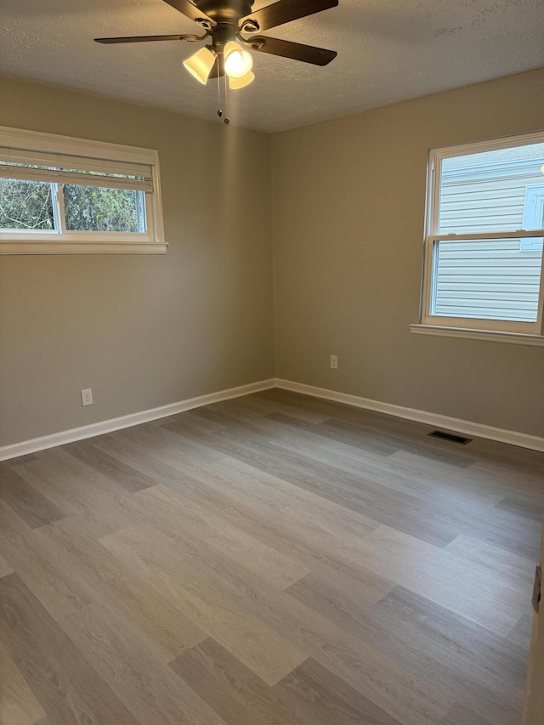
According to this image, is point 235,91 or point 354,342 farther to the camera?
point 354,342

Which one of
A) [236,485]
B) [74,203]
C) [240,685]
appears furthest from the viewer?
[74,203]

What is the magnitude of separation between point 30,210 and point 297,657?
3002 mm

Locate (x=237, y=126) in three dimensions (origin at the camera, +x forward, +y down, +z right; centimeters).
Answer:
(415, -201, -29)

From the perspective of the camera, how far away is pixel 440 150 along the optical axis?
3.44 meters

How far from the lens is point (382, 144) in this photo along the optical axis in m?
3.69

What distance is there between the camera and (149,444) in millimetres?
3424

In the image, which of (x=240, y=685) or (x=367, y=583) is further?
(x=367, y=583)

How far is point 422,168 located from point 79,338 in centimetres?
274

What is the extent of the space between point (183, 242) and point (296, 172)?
1.23 metres

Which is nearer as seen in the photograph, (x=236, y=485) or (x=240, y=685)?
(x=240, y=685)

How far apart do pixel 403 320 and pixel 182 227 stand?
75.2 inches

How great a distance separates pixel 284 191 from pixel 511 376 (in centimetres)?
252

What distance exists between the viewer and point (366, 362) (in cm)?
412

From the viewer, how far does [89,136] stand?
3.31 metres

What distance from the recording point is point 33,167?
309cm

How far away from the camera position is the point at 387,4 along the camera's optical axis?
213 cm

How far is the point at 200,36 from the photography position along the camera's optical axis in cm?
206

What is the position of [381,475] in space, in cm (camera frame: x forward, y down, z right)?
(288, 67, 64)

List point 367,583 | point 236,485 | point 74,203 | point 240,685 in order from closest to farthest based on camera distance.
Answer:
point 240,685 → point 367,583 → point 236,485 → point 74,203

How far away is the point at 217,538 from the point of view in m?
2.27

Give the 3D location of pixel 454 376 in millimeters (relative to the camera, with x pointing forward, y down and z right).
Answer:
(3576, 100, 1338)

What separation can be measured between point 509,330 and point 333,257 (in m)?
1.55
